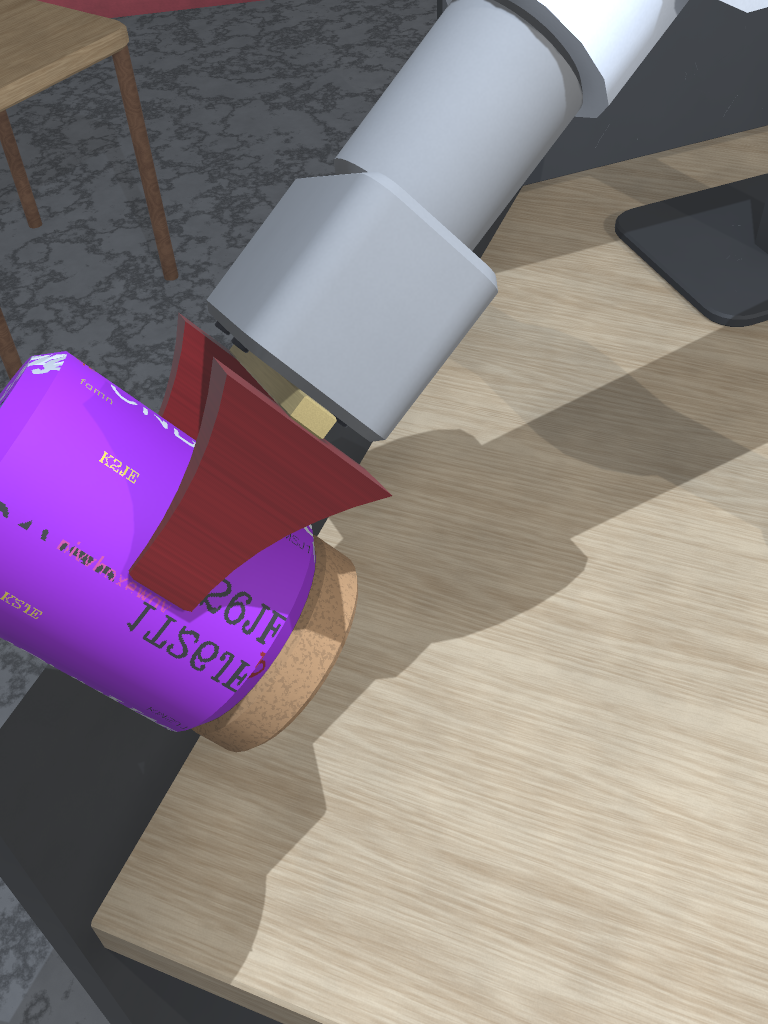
Query: What's the depth to the jar at (87, 542)?
Result: 9.0 inches
Query: What's the depth to the spot at pixel (434, 632)?
Result: 21.8 inches
Query: Which is further into the scene, the spot at pixel (764, 75) or the spot at pixel (192, 173)?
Result: the spot at pixel (192, 173)
Query: What's the straight distance from the spot at pixel (718, 301) over to the jar at (87, 542)?
Result: 24.5 inches
Query: i need the depth for the spot at pixel (718, 301)
Result: 29.1 inches
Query: How far would I have to move to get from the spot at pixel (192, 173) to the spot at pixel (767, 312) in a straight line?
Result: 68.3 inches
Query: Compare the spot at pixel (606, 881) with the spot at pixel (733, 119): which one is closer to the camera?
Result: the spot at pixel (606, 881)
